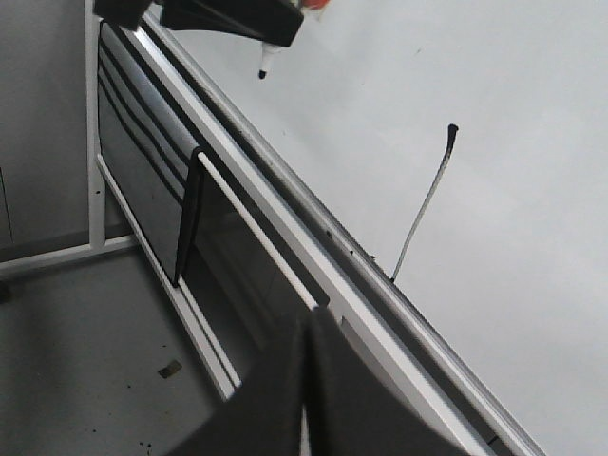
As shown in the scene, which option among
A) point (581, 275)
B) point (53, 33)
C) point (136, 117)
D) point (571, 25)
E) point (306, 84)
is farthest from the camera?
point (53, 33)

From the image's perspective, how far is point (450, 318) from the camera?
0.341 meters

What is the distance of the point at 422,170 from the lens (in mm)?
332

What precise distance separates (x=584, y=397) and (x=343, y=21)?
304mm

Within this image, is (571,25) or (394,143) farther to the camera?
(394,143)

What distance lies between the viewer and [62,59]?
90.6 centimetres

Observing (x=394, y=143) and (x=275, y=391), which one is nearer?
(x=275, y=391)

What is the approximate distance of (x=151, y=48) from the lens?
677mm

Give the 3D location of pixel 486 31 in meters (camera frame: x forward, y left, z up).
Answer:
(0.274, -0.105, 0.109)

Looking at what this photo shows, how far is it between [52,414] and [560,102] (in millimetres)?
1128

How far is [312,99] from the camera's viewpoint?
411mm

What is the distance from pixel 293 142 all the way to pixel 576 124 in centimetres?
25.5

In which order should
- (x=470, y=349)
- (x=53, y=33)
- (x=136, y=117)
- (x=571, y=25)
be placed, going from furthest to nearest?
(x=53, y=33) → (x=136, y=117) → (x=470, y=349) → (x=571, y=25)

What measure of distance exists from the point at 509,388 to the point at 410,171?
161mm

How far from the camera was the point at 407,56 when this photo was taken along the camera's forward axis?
1.058 ft

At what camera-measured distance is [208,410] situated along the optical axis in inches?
43.60

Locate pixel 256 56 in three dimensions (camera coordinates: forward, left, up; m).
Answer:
(0.468, 0.052, 0.162)

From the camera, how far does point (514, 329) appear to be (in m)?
0.301

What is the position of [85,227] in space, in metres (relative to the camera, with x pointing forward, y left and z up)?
(1.220, 0.580, -0.025)

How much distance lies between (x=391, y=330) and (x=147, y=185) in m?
0.538

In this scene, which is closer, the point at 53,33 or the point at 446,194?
the point at 446,194

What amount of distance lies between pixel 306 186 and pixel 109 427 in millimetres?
865

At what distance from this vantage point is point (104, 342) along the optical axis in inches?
45.97
